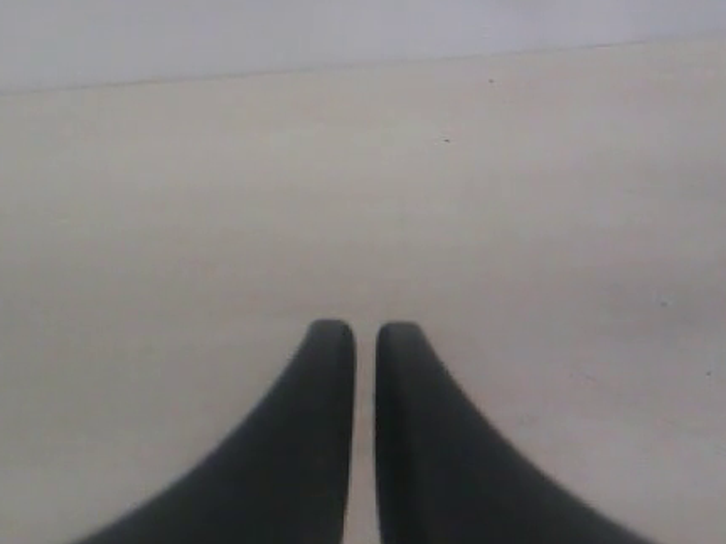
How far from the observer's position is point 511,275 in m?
0.440

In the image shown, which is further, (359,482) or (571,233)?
(571,233)

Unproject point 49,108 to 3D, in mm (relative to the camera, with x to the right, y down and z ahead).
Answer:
(-256, -134, 676)

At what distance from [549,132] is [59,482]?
373 mm

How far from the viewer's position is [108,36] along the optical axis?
66.8cm

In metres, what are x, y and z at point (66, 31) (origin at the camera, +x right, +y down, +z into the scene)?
(-0.241, -0.196, 0.667)

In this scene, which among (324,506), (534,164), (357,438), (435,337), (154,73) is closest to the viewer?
(324,506)

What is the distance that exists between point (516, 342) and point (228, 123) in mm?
318

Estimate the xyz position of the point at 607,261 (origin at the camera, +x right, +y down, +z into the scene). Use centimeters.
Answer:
(13.0, -0.6, 44.1)

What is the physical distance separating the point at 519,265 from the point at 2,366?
268mm

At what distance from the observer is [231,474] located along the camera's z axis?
0.078 metres

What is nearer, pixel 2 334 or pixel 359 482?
pixel 359 482

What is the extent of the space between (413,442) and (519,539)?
2.1 cm

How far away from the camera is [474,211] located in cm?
49.2

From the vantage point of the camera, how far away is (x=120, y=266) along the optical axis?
48.3 cm

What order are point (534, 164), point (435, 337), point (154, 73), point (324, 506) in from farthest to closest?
point (154, 73) > point (534, 164) > point (435, 337) > point (324, 506)

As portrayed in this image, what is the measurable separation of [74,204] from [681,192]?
1.251 ft

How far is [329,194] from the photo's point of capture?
1.721ft

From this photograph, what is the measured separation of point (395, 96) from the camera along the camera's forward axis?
24.82 inches

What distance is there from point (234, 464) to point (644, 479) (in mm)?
285

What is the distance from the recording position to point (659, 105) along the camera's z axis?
579mm

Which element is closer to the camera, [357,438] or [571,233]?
[357,438]

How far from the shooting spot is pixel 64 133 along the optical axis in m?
0.635
